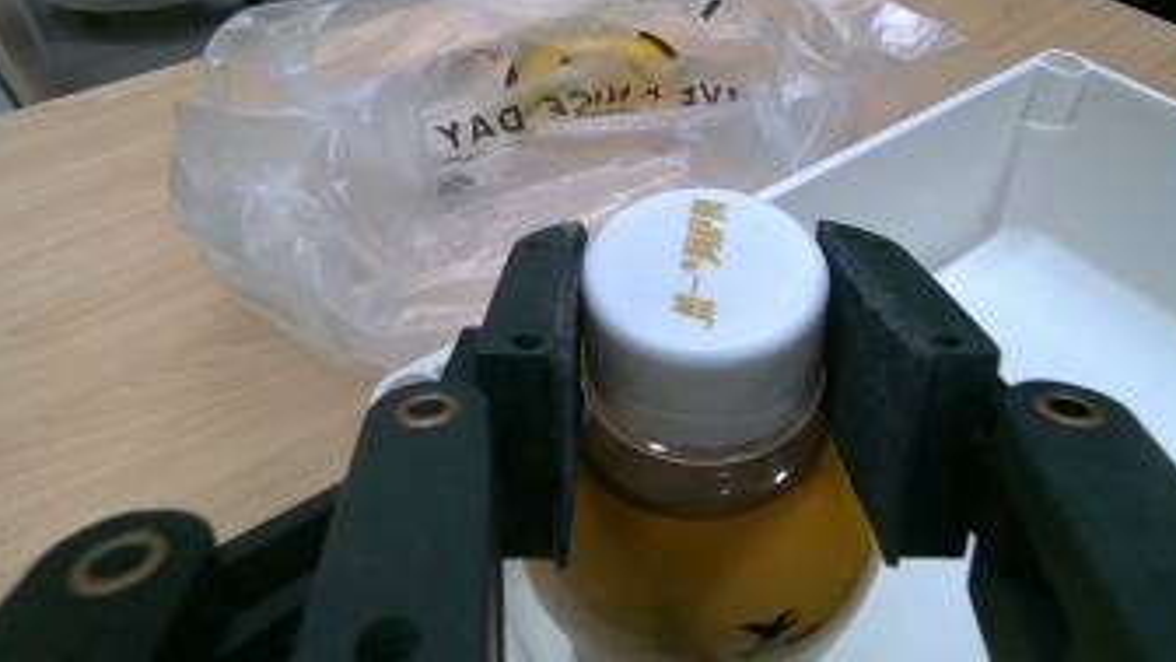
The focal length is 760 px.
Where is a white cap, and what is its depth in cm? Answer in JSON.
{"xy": [705, 267], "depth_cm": 9.1}
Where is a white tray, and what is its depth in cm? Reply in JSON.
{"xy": [1135, 239], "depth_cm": 30.3}
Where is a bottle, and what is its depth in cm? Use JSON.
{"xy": [719, 569], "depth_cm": 8.5}
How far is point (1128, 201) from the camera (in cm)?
29.9
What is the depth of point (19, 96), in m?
1.240
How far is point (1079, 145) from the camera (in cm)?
30.8
